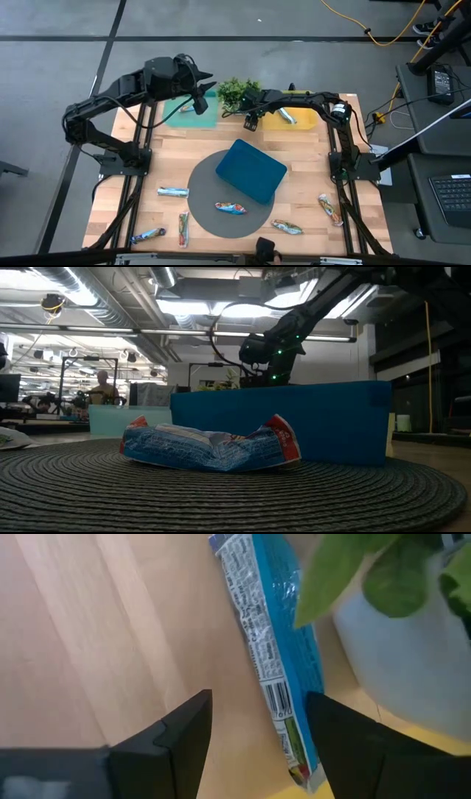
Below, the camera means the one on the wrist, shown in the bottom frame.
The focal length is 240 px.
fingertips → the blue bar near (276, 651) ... 27 mm.
